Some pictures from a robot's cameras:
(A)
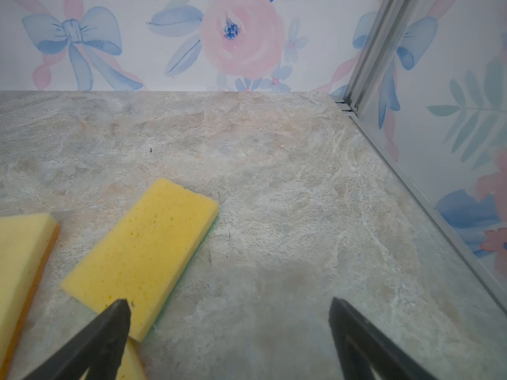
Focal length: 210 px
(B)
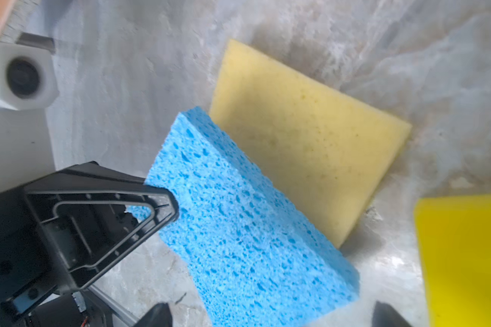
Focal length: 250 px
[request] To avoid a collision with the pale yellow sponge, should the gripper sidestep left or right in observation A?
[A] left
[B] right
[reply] [B] right
